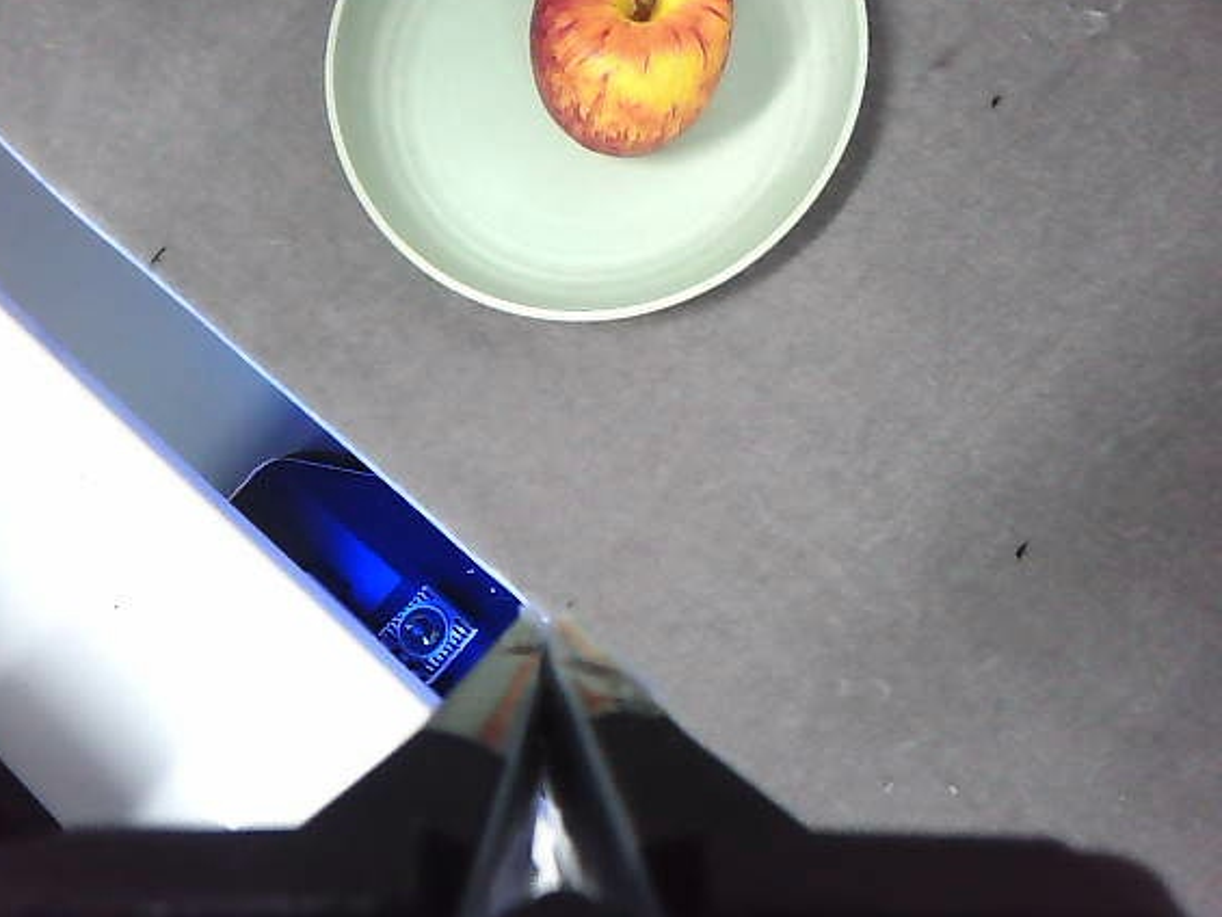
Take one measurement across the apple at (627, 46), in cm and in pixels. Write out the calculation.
Physical size ≈ 6.5 cm
Edge pixels: (530, 46), (729, 46)
Size in pixels = 729 - 530 = 199 px
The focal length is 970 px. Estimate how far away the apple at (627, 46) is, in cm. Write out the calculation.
Depth = focal length * physical size / size in pixels = 970 * 6.5 / 199 = 31.7 cm
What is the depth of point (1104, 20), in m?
0.36
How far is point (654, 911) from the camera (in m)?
0.07
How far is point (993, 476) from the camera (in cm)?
34.9
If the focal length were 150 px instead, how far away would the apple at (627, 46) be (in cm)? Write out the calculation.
Depth = focal length * physical size / size in pixels = 150 * 6.5 / 199 = 4.9 cm
